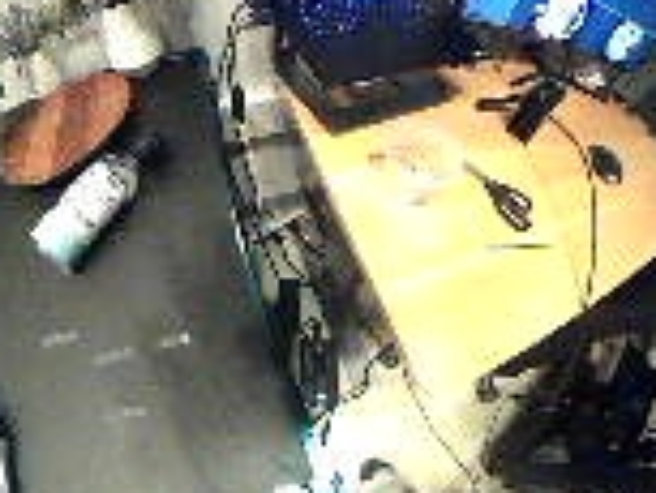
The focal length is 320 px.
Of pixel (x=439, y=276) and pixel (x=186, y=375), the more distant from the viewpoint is pixel (x=439, y=276).
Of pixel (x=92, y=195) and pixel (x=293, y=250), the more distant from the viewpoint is pixel (x=293, y=250).
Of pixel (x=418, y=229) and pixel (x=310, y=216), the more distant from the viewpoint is pixel (x=310, y=216).
